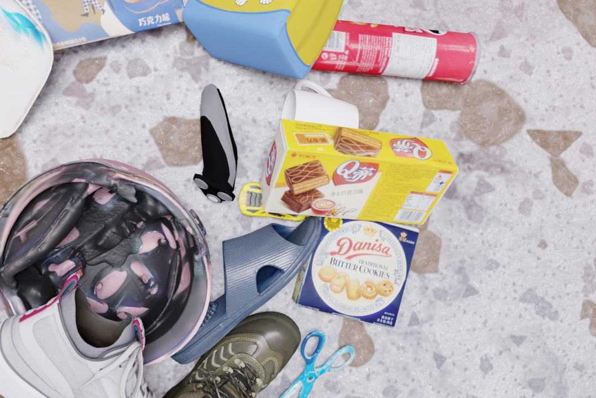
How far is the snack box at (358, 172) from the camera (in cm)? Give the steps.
Edge pixels: (265, 163), (448, 186)
Actual size parallel to the image plane ≈ 23.8 cm
Size in the image = √((448 - 265)² + (186 - 163)²) = 184 px
Focal length ≈ 510 px
Distance = focal length · actual size / size in the image = 510 · 23.8 / 184 = 66.0 cm
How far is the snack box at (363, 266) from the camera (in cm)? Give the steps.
Edge pixels: (299, 271), (402, 297)
Actual size parallel to the image plane ≈ 14.9 cm
Size in the image = √((402 - 299)² + (297 - 271)²) = 106 px
Distance = focal length · actual size / size in the image = 510 · 14.9 / 106 = 71.7 cm
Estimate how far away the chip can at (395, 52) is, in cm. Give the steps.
Edge pixels: (324, 45), (479, 60)
Actual size parallel to the image plane ≈ 21.2 cm
Size in the image = √((479 - 324)² + (60 - 45)²) = 156 px
Distance = focal length · actual size / size in the image = 510 · 21.2 / 156 = 69.3 cm
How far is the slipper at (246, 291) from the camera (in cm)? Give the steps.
Edge pixels: (171, 356), (320, 232)
Actual size parallel to the image plane ≈ 25.1 cm
Size in the image = √((320 - 171)² + (356 - 232)²) = 194 px
Distance = focal length · actual size / size in the image = 510 · 25.1 / 194 = 66.0 cm
